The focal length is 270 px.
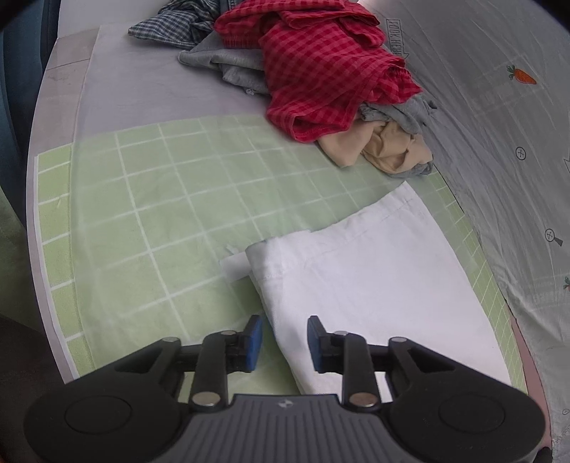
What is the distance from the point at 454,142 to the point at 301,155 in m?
0.44

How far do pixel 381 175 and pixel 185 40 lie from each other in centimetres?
38.9

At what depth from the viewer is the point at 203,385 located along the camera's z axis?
0.215 ft

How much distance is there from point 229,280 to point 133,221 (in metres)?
0.09

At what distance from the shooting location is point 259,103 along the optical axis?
311 mm

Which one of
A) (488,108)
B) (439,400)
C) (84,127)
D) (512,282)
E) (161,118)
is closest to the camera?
(439,400)

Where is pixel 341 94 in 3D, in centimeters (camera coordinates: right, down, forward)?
(7.1, -20.8, 28.8)

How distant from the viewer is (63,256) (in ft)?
0.47

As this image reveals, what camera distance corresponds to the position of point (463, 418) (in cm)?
4.4

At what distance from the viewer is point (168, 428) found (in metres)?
0.05

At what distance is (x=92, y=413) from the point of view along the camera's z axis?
44 mm

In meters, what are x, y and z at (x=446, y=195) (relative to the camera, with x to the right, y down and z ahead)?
(0.344, -0.135, 0.482)

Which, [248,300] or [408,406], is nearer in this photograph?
[408,406]

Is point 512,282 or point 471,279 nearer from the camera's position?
point 471,279

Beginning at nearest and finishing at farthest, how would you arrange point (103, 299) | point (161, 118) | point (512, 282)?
point (103, 299), point (161, 118), point (512, 282)

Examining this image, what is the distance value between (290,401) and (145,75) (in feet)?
1.23

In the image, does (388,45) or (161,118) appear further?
(388,45)

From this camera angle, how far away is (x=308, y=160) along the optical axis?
0.992ft

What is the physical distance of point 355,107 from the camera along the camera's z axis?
30.8 cm

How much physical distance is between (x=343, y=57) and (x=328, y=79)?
0.04m

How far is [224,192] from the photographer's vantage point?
0.23 m

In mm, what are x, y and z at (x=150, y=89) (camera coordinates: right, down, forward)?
(-160, -202, 242)

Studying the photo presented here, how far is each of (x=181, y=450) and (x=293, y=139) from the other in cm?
32.8
